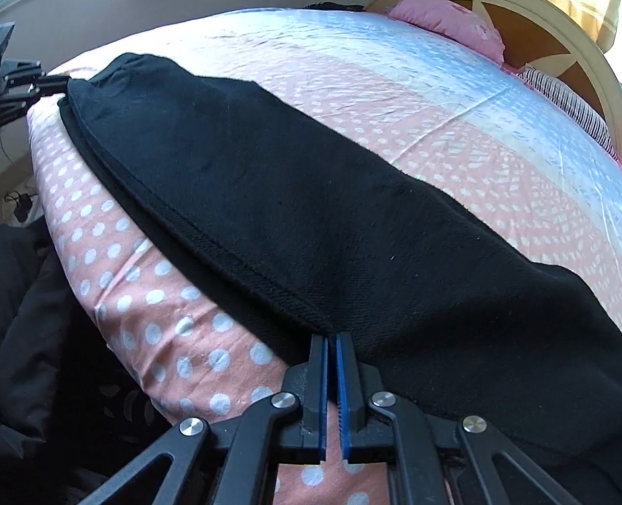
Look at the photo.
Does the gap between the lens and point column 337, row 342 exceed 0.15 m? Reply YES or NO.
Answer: NO
